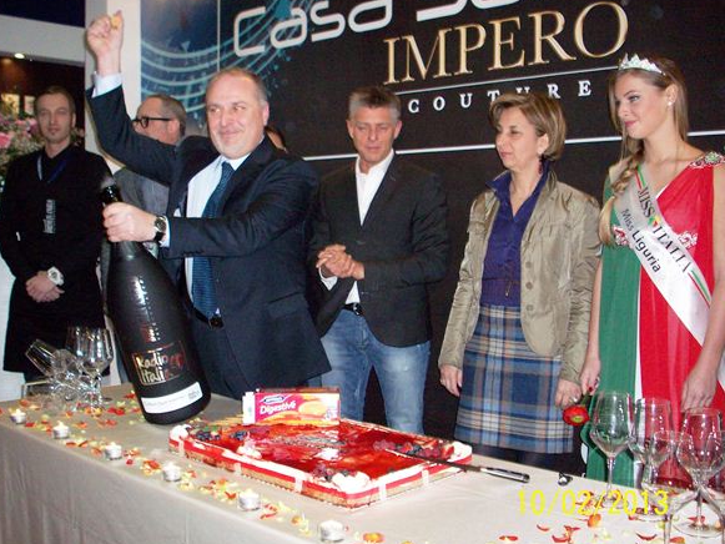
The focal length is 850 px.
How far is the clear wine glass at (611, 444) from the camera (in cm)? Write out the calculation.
Edges: (610, 392), (610, 505)
True size ≈ 21.8 cm
Apparent size = 505 - 392 = 113 px
Distance from the camera = focal length * true size / apparent size = 850 * 21.8 / 113 = 164.0 cm
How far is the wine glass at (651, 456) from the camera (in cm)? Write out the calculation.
Edges: (656, 399), (640, 520)
True size ≈ 22.4 cm
Apparent size = sqrt((656 - 640)^2 + (520 - 399)^2) = 122 px
Distance from the camera = focal length * true size / apparent size = 850 * 22.4 / 122 = 156.1 cm
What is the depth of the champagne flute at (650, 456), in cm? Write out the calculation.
Edges: (656, 399), (640, 520)
True size ≈ 22.4 cm
Apparent size = sqrt((656 - 640)^2 + (520 - 399)^2) = 122 px
Distance from the camera = focal length * true size / apparent size = 850 * 22.4 / 122 = 156.1 cm
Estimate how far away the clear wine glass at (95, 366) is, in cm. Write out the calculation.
Edges: (93, 329), (97, 405)
True size ≈ 22.3 cm
Apparent size = sqrt((97 - 93)^2 + (405 - 329)^2) = 76 px
Distance from the camera = focal length * true size / apparent size = 850 * 22.3 / 76 = 249.4 cm
